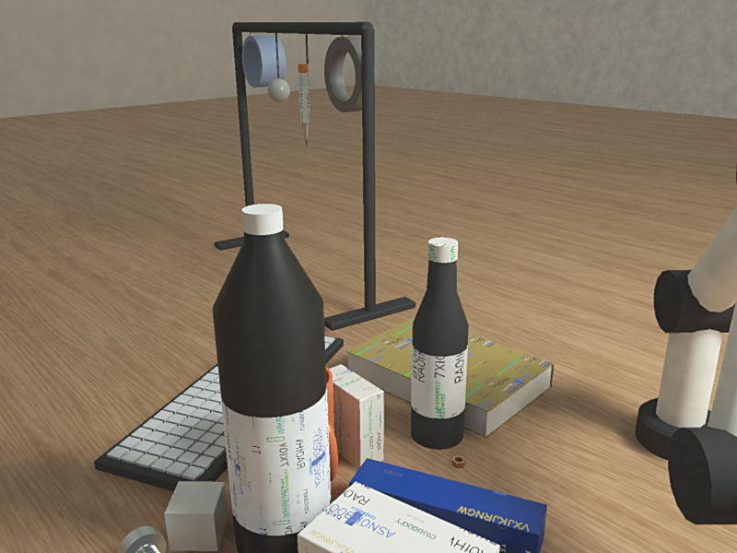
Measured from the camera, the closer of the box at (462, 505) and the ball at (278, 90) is the box.
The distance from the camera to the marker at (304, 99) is 1.094 metres.
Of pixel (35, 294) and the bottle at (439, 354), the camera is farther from pixel (35, 294).
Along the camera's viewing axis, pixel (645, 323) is 1.042 metres out.
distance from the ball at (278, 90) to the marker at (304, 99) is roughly 0.098 metres
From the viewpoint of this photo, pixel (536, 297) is 1.145 metres away.
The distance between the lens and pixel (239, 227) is 1.547 metres.
